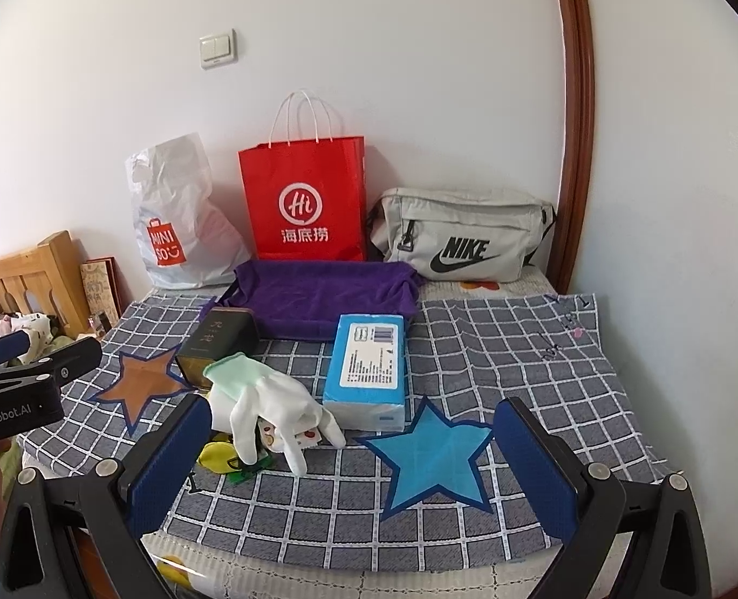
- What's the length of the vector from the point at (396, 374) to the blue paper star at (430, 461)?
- 0.109 m
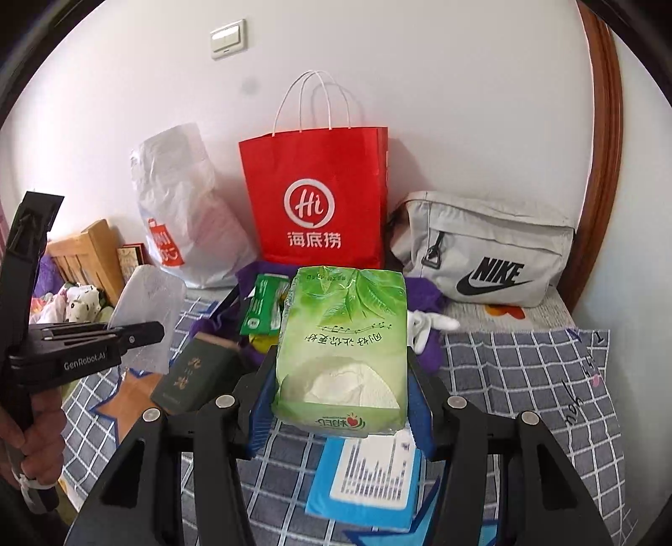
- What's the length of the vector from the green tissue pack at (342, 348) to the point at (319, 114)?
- 0.471 m
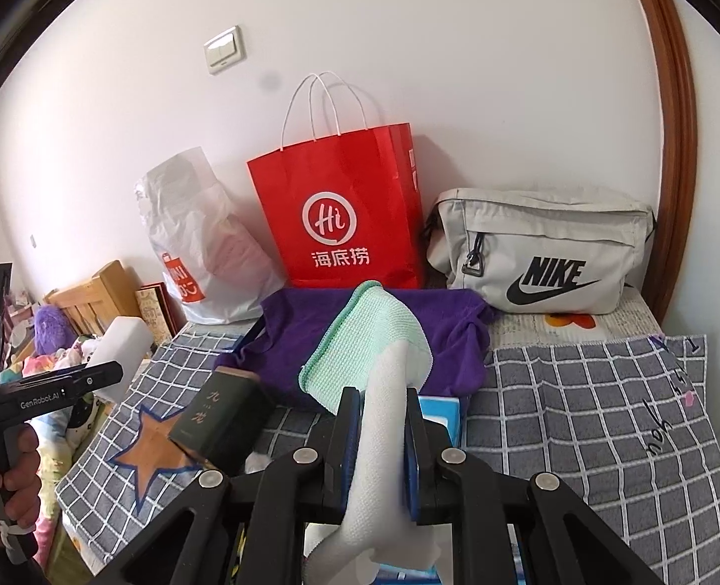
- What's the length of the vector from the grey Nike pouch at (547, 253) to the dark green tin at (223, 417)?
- 0.450 m
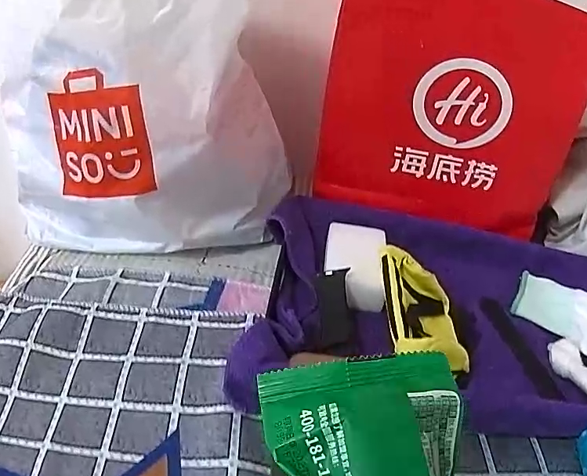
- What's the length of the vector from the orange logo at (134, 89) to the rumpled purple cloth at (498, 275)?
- 0.361 m
